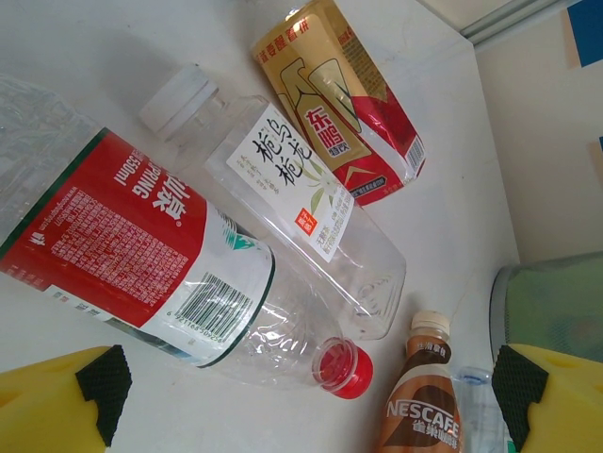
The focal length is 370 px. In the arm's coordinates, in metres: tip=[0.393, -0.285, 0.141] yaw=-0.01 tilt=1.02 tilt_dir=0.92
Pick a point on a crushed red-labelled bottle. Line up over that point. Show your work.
Crushed red-labelled bottle: at (141, 255)
Spot straight below the gripper: (163, 356)
Offset right in the image: about -0.022 m
Offset up in the image: about 0.036 m
Image right, in the arm's axes = (cos(yaw), sin(yaw)) = (cos(-0.01), sin(-0.01)) = (1.000, -0.010)
Image up, in the arm's axes = (-sin(yaw), cos(yaw)) = (0.010, 1.000)
Move = offset right * image right + offset up * image up = -0.022 * (1.000, -0.010) + 0.036 * (0.010, 1.000) = (-0.022, 0.036) m
Goal = tip + move = (0.393, -0.285) + (-0.022, 0.036) = (0.371, -0.249) m
Distance to move = sqrt((-0.022)^2 + 0.036^2) = 0.042 m
Lined up before moving (within 0.02 m)? 0.042 >= 0.02, so no
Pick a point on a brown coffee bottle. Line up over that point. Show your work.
Brown coffee bottle: at (424, 411)
Spot straight below the gripper: (163, 356)
Offset right in the image: about 0.185 m
Offset up in the image: about -0.041 m
Image right, in the arm's axes = (cos(yaw), sin(yaw)) = (cos(-0.01), sin(-0.01)) = (1.000, -0.010)
Image up, in the arm's axes = (-sin(yaw), cos(yaw)) = (0.010, 1.000)
Move = offset right * image right + offset up * image up = 0.185 * (1.000, -0.010) + (-0.041) * (0.010, 1.000) = (0.185, -0.043) m
Goal = tip + move = (0.393, -0.285) + (0.185, -0.043) = (0.578, -0.328) m
Distance to move = sqrt(0.185^2 + (-0.043)^2) = 0.190 m
Lined up before moving (within 0.02 m)? 0.190 >= 0.02, so no
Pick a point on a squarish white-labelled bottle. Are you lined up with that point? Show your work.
Squarish white-labelled bottle: at (301, 189)
Spot straight below the gripper: (163, 356)
Offset right in the image: about 0.060 m
Offset up in the image: about 0.086 m
Image right, in the arm's axes = (cos(yaw), sin(yaw)) = (cos(-0.01), sin(-0.01)) = (1.000, -0.010)
Image up, in the arm's axes = (-sin(yaw), cos(yaw)) = (0.010, 1.000)
Move = offset right * image right + offset up * image up = 0.060 * (1.000, -0.010) + 0.086 * (0.010, 1.000) = (0.061, 0.085) m
Goal = tip + move = (0.393, -0.285) + (0.061, 0.085) = (0.454, -0.200) m
Distance to move = sqrt(0.061^2 + 0.085^2) = 0.105 m
Lined up (within 0.02 m)? 0.105 >= 0.02, so no
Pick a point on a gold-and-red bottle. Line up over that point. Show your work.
Gold-and-red bottle: at (344, 104)
Spot straight below the gripper: (163, 356)
Offset right in the image: about 0.093 m
Offset up in the image: about 0.154 m
Image right, in the arm's axes = (cos(yaw), sin(yaw)) = (cos(-0.01), sin(-0.01)) = (1.000, -0.010)
Image up, in the arm's axes = (-sin(yaw), cos(yaw)) = (0.010, 1.000)
Move = offset right * image right + offset up * image up = 0.093 * (1.000, -0.010) + 0.154 * (0.010, 1.000) = (0.095, 0.153) m
Goal = tip + move = (0.393, -0.285) + (0.095, 0.153) = (0.488, -0.132) m
Distance to move = sqrt(0.095^2 + 0.153^2) = 0.180 m
Lined up before moving (within 0.02 m)? 0.180 >= 0.02, so no
